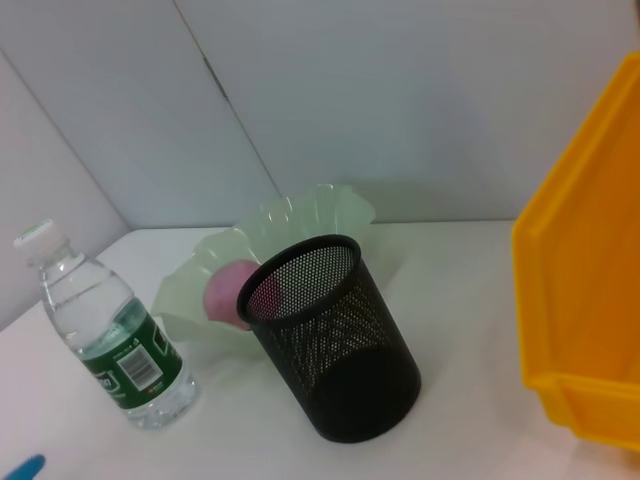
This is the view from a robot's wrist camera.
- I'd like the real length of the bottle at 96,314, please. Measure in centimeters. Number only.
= 17.9
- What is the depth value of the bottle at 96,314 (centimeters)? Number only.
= 43.5
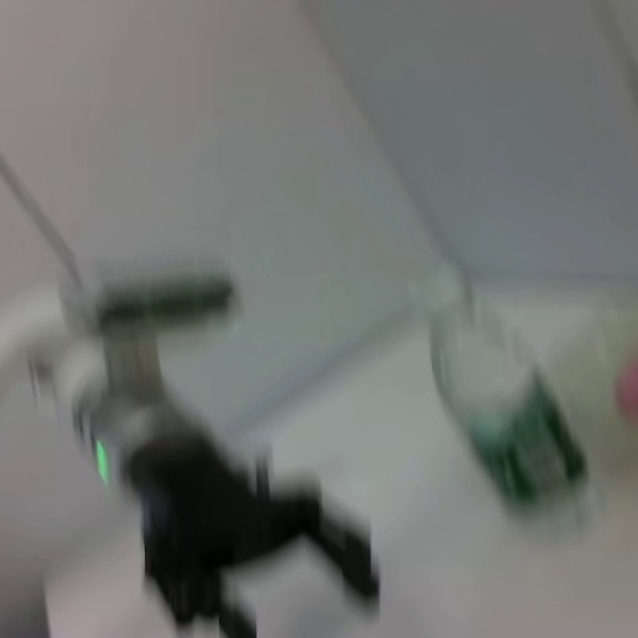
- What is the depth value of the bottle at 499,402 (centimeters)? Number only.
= 45.9
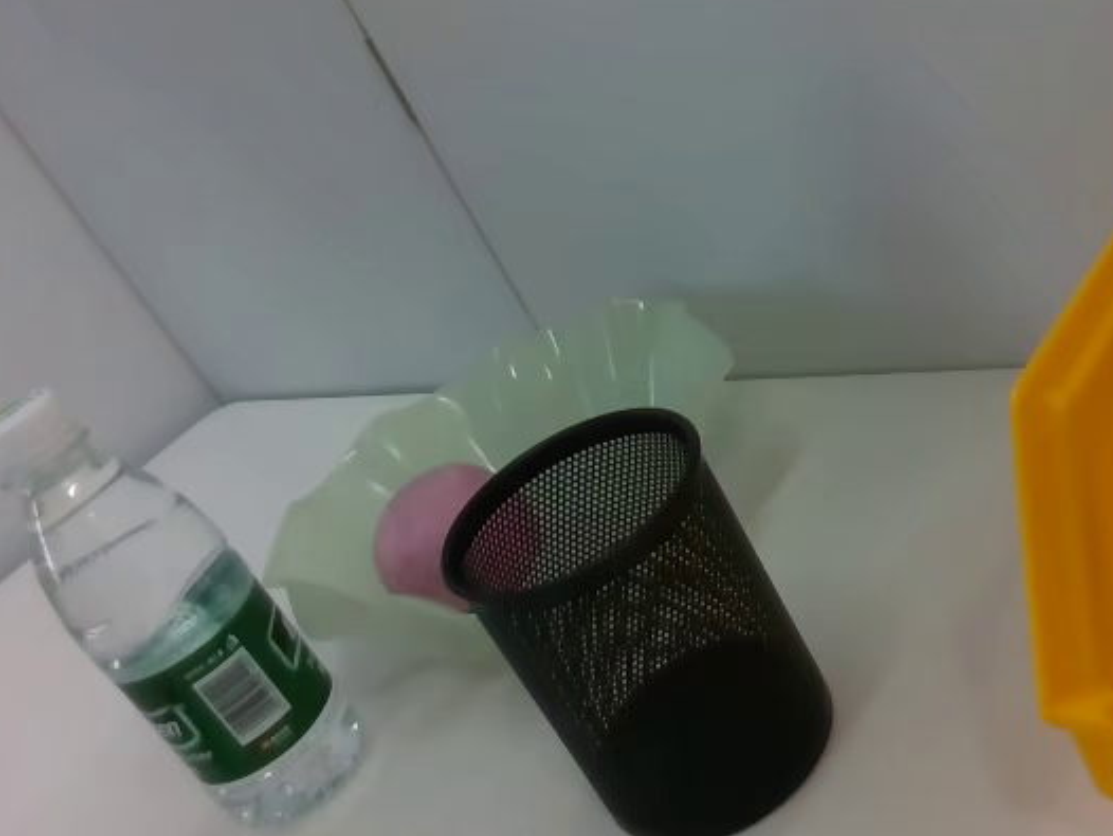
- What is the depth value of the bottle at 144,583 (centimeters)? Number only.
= 43.6
